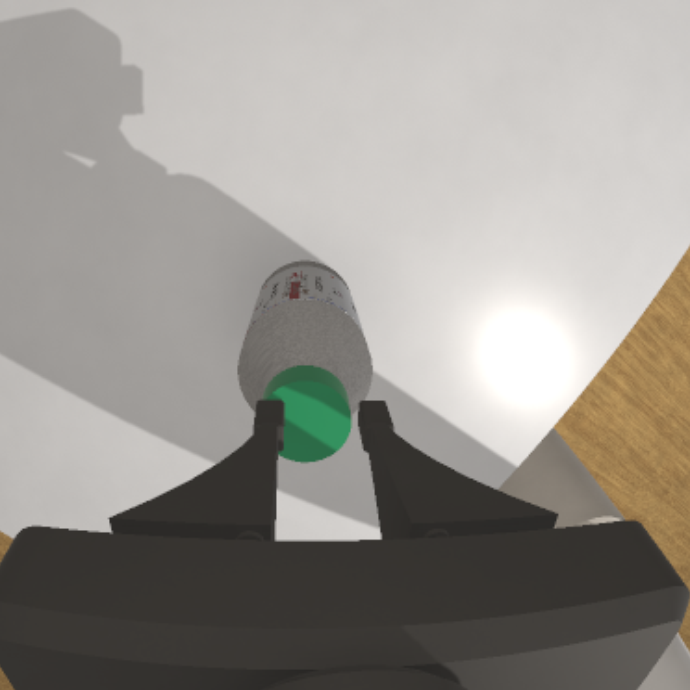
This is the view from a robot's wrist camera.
straight-line distance the bottle seen at (x=306, y=358) to the point at (x=455, y=288) - 143 millimetres
the point at (x=546, y=119) vs the bottle seen at (x=306, y=358) farther - the point at (x=546, y=119)
measured distance the point at (x=112, y=483) to the point at (x=546, y=119) - 352 millimetres
the point at (x=442, y=102) camera range - 263 millimetres
more remote of the point at (x=286, y=368) and the point at (x=455, y=288) - the point at (x=455, y=288)
the point at (x=503, y=253) / the point at (x=345, y=319) distance - 134 millimetres
the point at (x=112, y=483) distance from viewpoint - 328 millimetres
